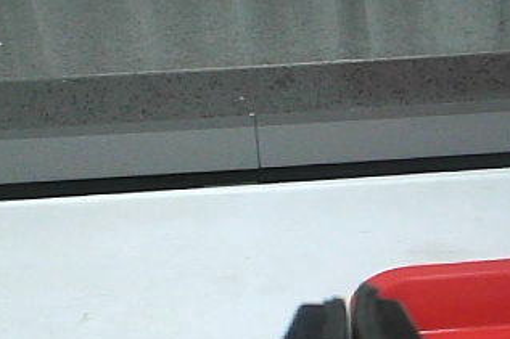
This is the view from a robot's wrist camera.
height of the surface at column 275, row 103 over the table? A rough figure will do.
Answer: 0.06 meters
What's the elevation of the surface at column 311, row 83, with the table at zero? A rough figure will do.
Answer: 0.08 meters
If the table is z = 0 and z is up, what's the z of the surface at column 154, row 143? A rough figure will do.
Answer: 0.04 meters
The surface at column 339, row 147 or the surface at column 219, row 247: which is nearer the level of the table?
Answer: the surface at column 219, row 247
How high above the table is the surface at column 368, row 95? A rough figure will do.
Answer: 0.07 meters
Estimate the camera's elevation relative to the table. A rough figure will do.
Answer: 0.27 meters
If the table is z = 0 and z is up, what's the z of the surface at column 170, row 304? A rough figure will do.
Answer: 0.00 meters
